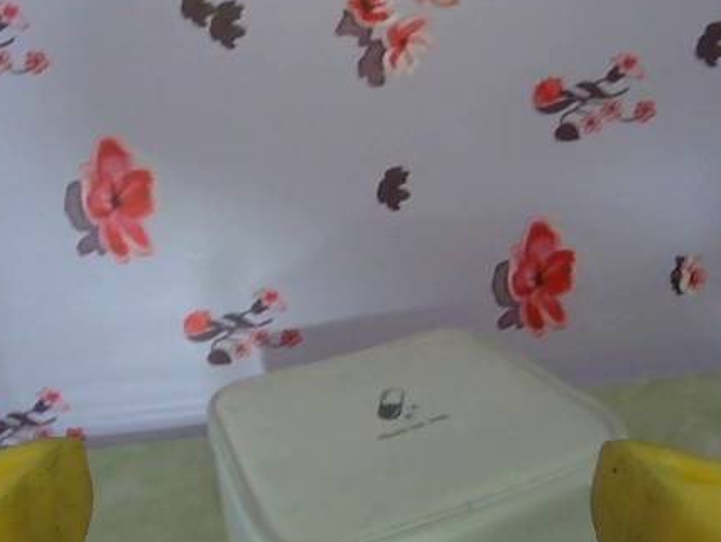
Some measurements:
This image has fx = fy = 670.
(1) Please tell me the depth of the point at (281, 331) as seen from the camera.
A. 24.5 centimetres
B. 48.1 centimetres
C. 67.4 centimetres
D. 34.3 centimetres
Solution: C. 67.4 centimetres
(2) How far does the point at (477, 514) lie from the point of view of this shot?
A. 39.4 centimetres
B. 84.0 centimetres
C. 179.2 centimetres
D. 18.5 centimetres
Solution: A. 39.4 centimetres
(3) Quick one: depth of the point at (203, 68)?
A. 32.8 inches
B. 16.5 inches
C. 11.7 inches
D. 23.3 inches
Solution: D. 23.3 inches
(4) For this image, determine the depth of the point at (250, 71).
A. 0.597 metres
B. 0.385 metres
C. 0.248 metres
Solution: A. 0.597 metres
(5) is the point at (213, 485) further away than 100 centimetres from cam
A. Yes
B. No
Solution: B. No
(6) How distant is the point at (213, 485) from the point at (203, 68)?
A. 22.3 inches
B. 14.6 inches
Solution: B. 14.6 inches
